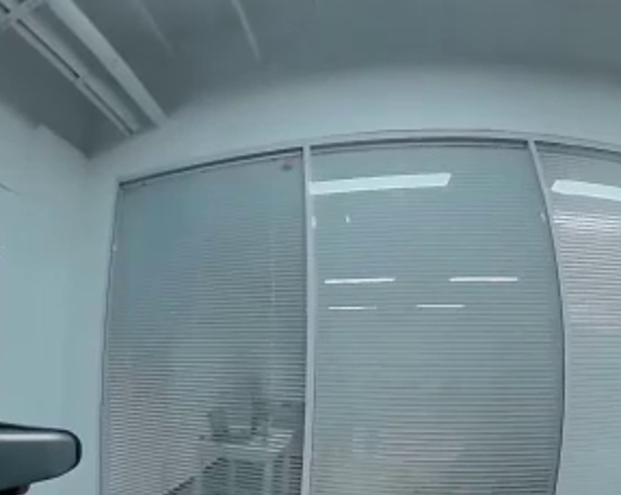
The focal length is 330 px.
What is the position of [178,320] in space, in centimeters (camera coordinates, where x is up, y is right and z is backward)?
(-36.5, -67.3, -156.3)

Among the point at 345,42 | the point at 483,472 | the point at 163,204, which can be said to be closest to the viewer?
the point at 483,472

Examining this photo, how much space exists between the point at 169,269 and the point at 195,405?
75.4 cm

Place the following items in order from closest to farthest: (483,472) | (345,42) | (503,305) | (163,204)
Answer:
(483,472) → (503,305) → (163,204) → (345,42)

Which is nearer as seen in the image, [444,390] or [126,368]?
[444,390]

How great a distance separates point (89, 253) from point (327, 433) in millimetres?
1729

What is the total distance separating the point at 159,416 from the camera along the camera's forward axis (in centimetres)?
138.7

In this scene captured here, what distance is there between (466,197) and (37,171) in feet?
7.644

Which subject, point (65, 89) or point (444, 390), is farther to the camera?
point (65, 89)

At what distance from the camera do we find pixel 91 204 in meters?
1.884

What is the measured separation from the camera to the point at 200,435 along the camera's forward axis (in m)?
1.341

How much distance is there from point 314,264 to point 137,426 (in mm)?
1263

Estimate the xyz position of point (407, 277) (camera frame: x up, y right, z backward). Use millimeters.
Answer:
(-127, 444, -1533)

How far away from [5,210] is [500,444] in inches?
104.60

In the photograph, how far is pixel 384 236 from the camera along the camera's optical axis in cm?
161.8

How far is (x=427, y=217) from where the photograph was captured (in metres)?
1.635

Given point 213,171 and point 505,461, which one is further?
point 213,171

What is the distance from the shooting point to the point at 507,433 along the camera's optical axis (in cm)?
124.4

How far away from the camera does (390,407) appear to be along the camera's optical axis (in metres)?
1.326

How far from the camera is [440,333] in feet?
4.686

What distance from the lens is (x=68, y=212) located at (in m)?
1.745

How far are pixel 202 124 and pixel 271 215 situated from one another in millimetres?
801

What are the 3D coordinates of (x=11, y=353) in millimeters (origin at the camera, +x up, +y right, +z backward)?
(-459, -1474, -1134)
